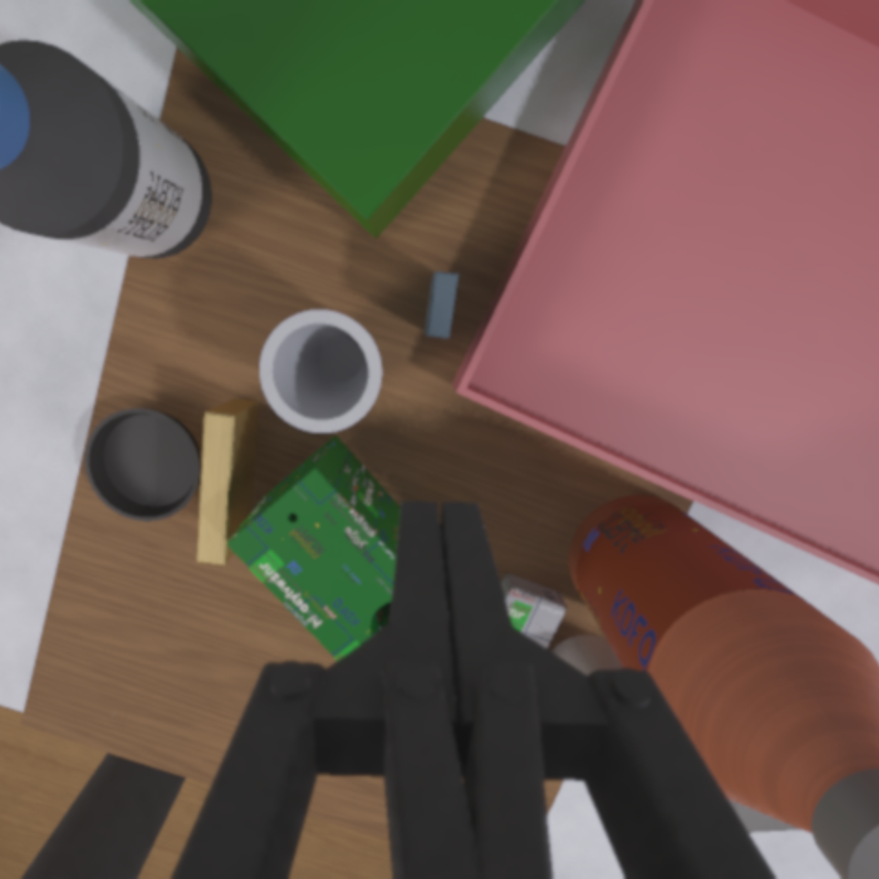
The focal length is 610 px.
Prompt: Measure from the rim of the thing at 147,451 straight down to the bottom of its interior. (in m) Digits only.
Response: 0.010

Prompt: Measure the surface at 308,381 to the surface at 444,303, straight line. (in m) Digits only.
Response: 0.071

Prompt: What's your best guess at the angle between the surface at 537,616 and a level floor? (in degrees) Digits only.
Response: 0

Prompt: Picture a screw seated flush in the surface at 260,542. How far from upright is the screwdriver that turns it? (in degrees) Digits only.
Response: 0

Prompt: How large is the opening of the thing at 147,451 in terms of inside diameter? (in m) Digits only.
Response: 0.053

